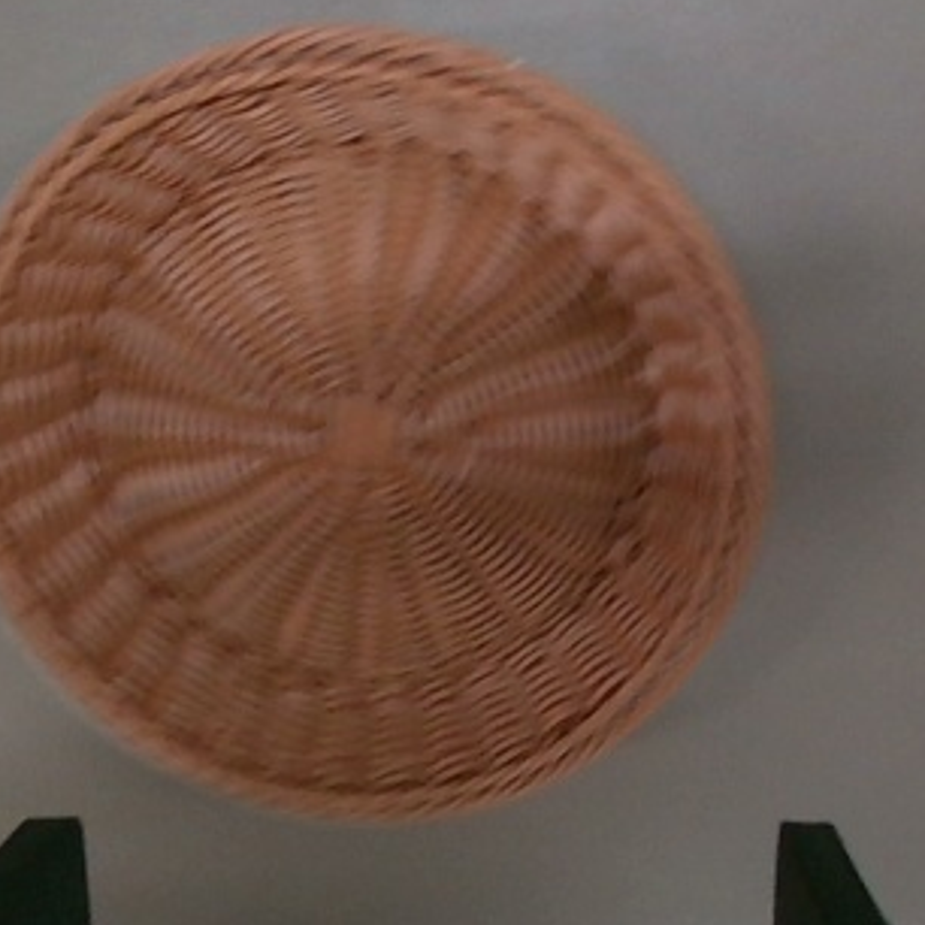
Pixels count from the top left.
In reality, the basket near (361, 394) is 29 cm wide.
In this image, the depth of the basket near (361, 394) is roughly 46 cm.
